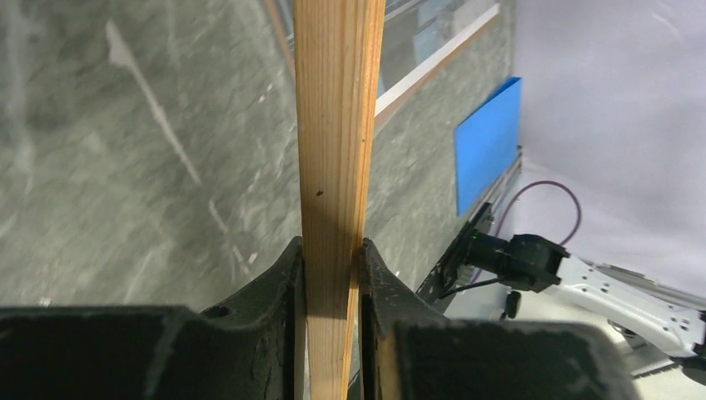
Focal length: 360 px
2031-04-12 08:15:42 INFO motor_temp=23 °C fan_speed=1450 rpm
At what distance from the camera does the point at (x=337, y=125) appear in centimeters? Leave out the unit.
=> 9.1
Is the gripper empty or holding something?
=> Holding something
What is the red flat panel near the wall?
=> The flat panel there is blue, not red
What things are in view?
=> A wooden piece, black gripper fingers, a blue panel, a robot arm, a cable and a grey surface
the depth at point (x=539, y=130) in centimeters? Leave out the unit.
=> 74.7
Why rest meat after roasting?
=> Resting lets the juices settle so the meat stays moist when it's cut.
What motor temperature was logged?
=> The logged motor temperature was 23 °C.
